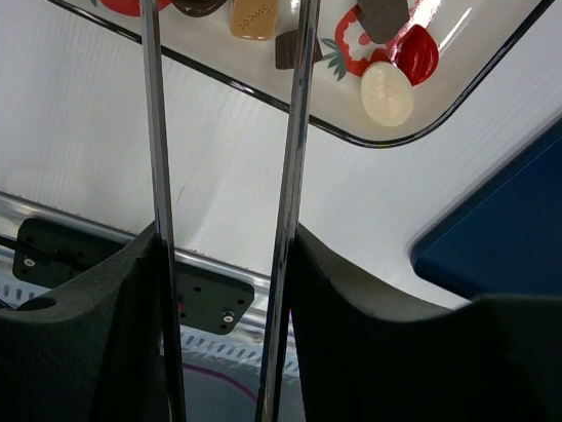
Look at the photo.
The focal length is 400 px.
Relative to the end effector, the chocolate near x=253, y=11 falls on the right.
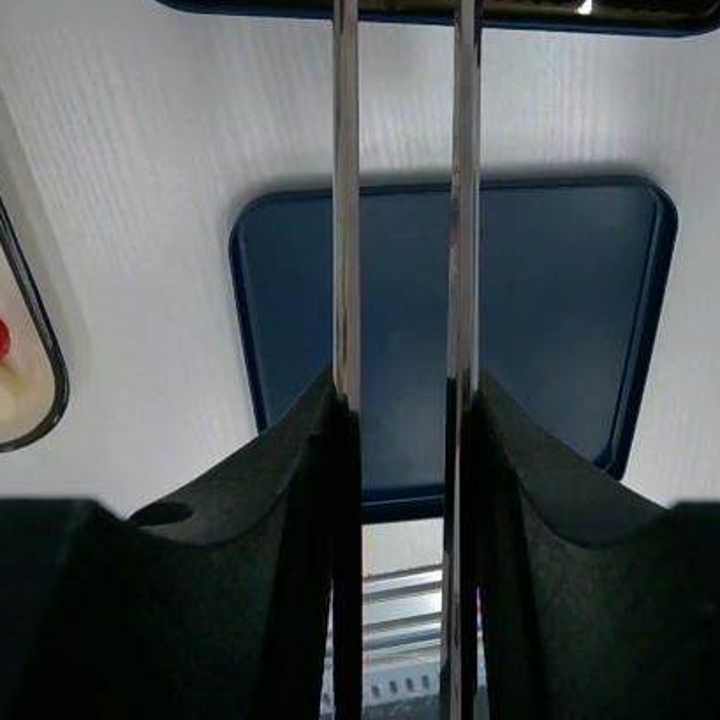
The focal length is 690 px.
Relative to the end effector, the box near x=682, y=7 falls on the right.
